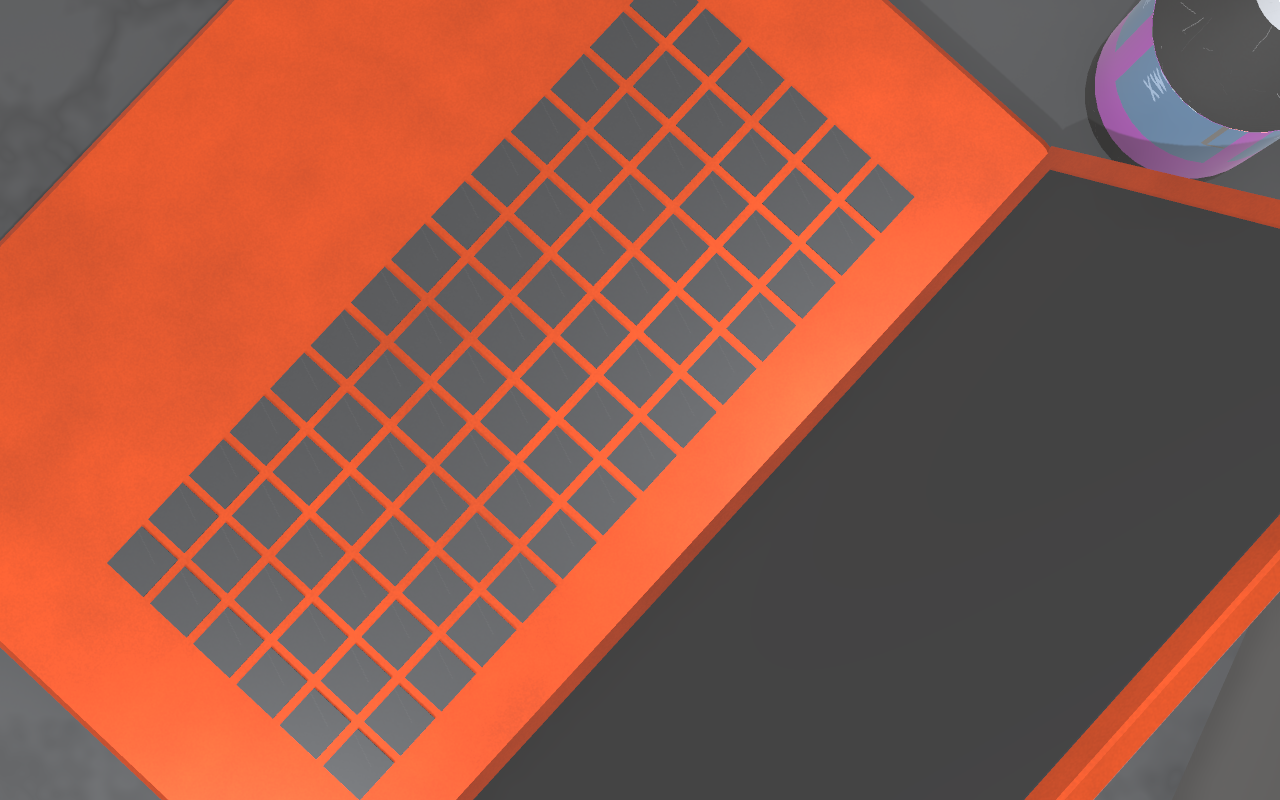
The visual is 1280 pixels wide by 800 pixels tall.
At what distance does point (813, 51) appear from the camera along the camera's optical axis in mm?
654

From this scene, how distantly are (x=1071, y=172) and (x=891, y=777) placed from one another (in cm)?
22.9

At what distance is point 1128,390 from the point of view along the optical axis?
0.53 meters

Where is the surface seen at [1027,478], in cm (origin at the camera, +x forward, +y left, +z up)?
(53.7, -10.4, -2.1)

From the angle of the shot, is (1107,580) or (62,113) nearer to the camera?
(1107,580)

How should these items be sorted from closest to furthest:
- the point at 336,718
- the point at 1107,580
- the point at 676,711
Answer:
the point at 1107,580 < the point at 676,711 < the point at 336,718

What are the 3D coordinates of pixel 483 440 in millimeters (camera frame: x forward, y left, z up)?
(644, 50, -13)

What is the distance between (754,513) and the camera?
2.054 feet

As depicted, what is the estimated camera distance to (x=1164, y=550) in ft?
1.57

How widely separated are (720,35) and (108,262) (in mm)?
212

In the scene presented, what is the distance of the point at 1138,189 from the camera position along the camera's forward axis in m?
0.60

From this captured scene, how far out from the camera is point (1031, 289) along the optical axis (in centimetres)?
60.1

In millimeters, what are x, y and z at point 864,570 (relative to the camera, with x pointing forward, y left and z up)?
(562, -63, -48)

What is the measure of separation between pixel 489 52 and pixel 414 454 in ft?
0.44

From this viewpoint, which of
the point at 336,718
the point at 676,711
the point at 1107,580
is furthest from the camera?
the point at 336,718

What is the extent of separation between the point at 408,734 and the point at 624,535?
0.09 metres

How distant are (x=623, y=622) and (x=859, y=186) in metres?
0.16

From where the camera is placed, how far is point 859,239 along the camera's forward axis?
2.128 ft

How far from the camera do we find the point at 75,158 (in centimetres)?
66.4

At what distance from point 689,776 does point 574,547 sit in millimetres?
110

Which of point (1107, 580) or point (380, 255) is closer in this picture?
point (1107, 580)

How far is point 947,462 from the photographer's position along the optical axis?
1.868ft

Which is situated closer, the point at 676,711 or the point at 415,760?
the point at 676,711
